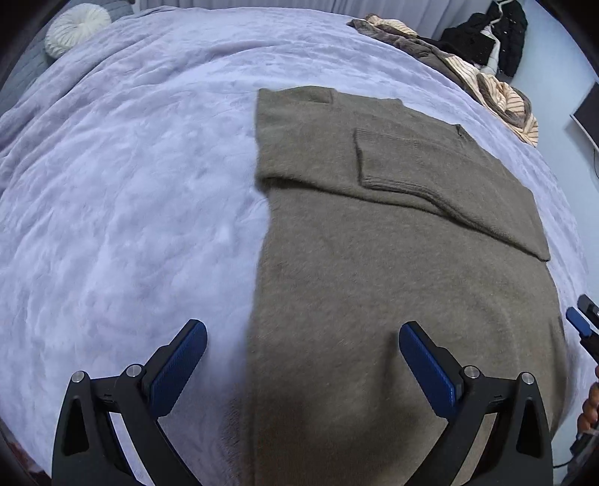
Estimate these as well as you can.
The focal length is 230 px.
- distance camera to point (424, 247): 6.4 inches
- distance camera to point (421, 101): 11.6 inches
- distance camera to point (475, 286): 6.0 inches
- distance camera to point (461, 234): 7.1 inches
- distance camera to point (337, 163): 7.4 inches
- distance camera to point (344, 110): 9.2 inches
